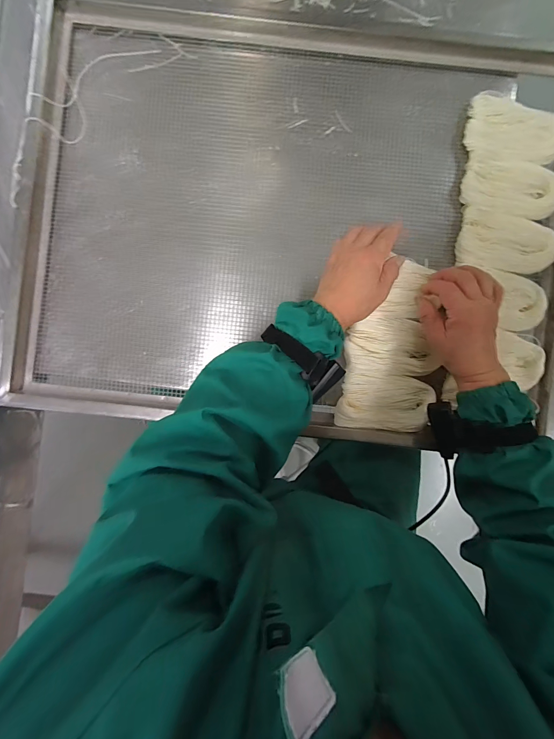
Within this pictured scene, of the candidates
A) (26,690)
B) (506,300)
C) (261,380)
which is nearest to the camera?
(26,690)

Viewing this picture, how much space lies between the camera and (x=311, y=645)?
0.626 ft

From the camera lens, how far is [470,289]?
35.9 cm

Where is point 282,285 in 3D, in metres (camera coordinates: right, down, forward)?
(0.009, -0.131, 0.468)

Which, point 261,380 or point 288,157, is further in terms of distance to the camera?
point 288,157

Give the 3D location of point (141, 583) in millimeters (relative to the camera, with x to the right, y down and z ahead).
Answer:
(-80, 126, 209)

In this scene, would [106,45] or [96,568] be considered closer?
[96,568]

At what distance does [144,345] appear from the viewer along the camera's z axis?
49.1 centimetres

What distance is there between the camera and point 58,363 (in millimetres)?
498

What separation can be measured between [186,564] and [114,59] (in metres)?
0.656

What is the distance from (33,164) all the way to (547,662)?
768 millimetres

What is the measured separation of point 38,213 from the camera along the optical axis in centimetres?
46.9

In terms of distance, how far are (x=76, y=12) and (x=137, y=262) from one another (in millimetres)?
373

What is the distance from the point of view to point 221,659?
175 millimetres

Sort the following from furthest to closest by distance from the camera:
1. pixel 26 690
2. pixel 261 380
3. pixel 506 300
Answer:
pixel 506 300, pixel 261 380, pixel 26 690

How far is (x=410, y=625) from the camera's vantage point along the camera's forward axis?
25.9 cm

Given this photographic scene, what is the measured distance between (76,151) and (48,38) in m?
0.161

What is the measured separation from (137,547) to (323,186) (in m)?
0.472

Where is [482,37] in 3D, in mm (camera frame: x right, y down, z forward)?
(302, -488, 405)

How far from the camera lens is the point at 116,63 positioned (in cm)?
44.8

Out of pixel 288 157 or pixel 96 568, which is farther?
pixel 288 157

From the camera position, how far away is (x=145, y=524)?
0.728ft

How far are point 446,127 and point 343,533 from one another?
564 millimetres
